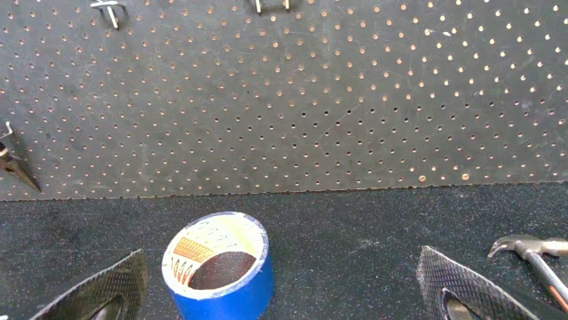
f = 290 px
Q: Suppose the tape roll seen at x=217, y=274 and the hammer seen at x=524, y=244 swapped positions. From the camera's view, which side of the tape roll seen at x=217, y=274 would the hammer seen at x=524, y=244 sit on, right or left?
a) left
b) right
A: a
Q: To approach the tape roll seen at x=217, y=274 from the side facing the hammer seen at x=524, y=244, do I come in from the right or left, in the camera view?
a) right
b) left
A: a
